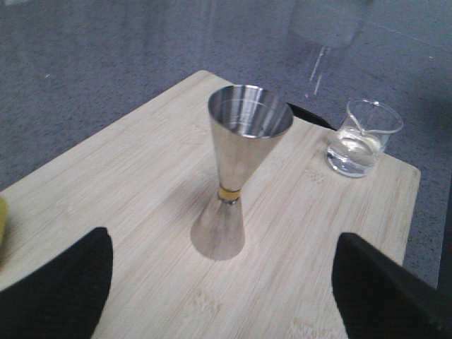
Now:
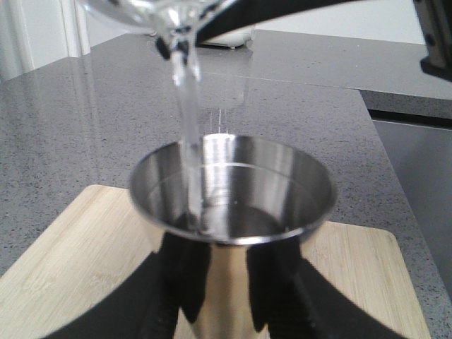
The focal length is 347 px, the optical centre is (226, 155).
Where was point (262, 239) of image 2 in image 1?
moved
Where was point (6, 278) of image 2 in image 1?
[143, 107]
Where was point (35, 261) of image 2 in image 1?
[161, 104]
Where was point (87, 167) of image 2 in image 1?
[201, 58]
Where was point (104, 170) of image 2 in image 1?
[212, 64]
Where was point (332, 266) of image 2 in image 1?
[358, 173]
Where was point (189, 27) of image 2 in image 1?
moved
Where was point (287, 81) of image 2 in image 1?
[397, 32]
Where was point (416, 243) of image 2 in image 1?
[439, 187]
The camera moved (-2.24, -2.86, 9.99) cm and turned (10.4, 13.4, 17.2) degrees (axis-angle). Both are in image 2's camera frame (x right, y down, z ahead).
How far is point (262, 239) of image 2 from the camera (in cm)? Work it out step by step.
In image 1: it moved, so can't triangulate
Estimated depth ≈ 6.2 cm
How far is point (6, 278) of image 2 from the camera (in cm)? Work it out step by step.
In image 1: (143, 107)
Lens distortion: small
Corrected for the turn = (143, 107) rotated by (-10.4, -13.4, -17.2) degrees = (50, 210)
Disparity in y = 210 − 278 = -68 px
Pixels from centre = 210 − 155 = 55 px
Depth = (focal length × move down − pixels from centre × move ahead) / disparity = (347 × (-2.86) − 55 × 9.99) / (-68) = (-992.42 − 549.45) / (-68) = -1541.87 / (-68) = 22.7 cm
